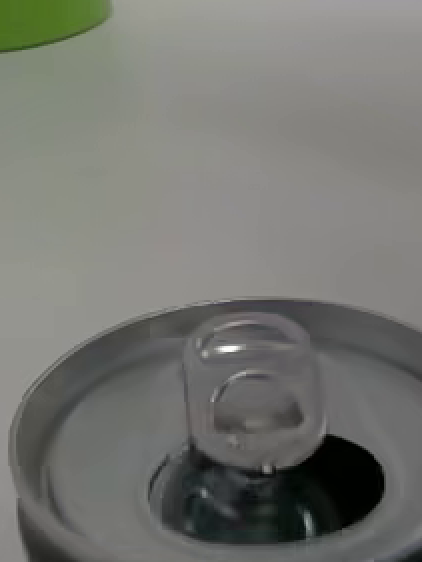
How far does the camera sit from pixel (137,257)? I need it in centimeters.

30.4 centimeters

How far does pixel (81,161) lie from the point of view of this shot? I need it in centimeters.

37.6 centimeters

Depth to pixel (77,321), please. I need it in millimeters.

274 millimeters

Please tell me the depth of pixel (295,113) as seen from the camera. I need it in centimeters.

40.7 centimeters

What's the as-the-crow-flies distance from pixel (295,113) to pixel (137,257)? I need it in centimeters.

14.6 centimeters

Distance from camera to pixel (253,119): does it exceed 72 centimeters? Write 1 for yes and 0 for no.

0

